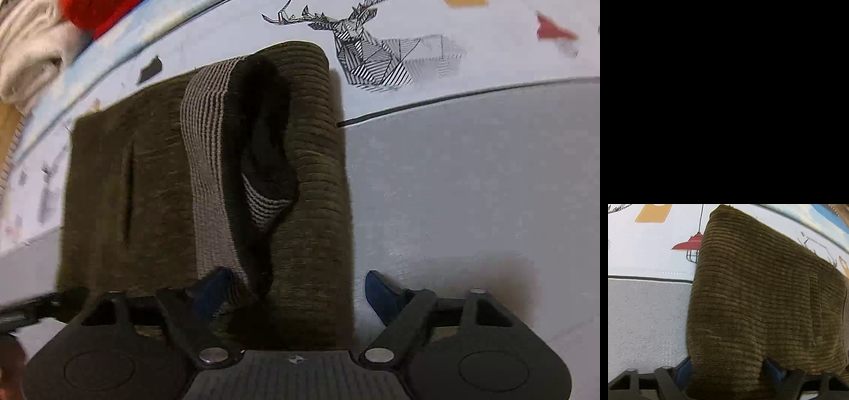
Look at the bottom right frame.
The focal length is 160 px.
how far away is the olive-brown corduroy pants at (767, 305) from the camera in this shot
Measure in m. Leave out the unit. -> 0.177
dist pixel (848, 234) to the olive-brown corduroy pants at (767, 305)? Measure in m. Leave out the unit. -> 1.081
Estimate the camera's range to pixel (693, 238). Measure in m. Leave out the unit. -> 0.266
What is the distance between pixel (803, 288) and pixel (693, 238), measured point to point? Measure in m. Leave out the unit. -> 0.197
Less than 0.4 meters between the lens and pixel (803, 288)? -> Yes
